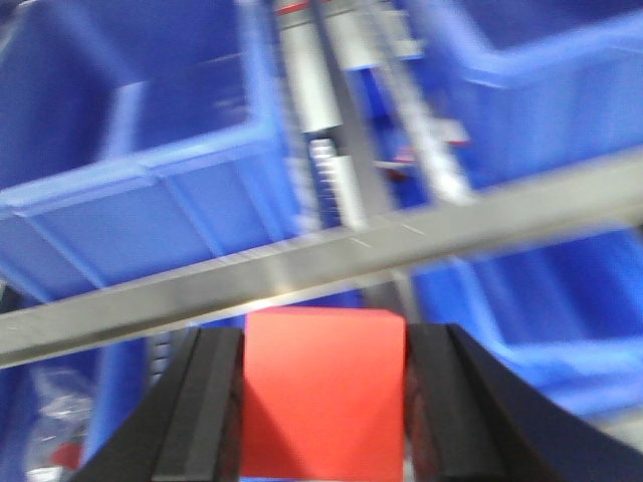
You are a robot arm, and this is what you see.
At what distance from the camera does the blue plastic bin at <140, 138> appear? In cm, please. 77.5 cm
